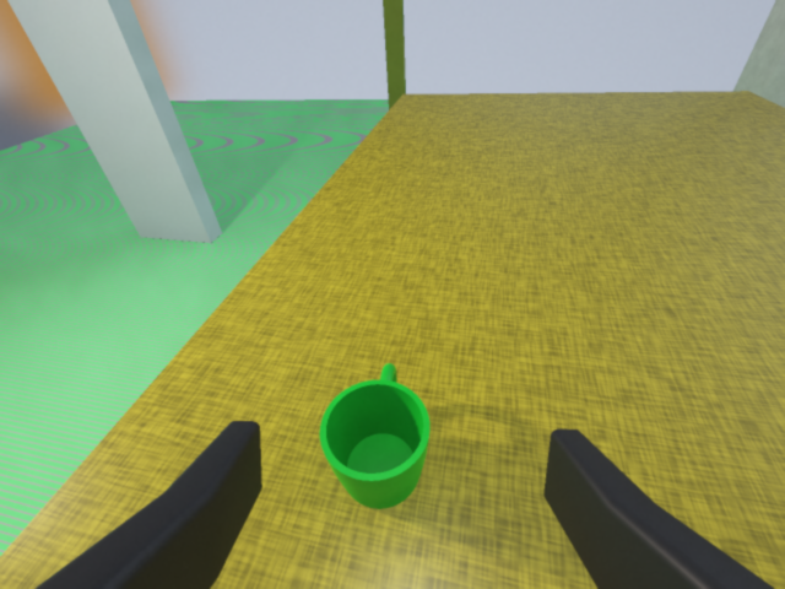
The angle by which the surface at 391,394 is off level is 86°.
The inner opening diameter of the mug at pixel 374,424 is 2.5 inches.
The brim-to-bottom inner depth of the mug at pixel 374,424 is 2.2 inches.
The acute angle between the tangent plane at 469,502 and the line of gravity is 90°.
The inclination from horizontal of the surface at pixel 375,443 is 0°.
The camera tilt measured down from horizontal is 40°.
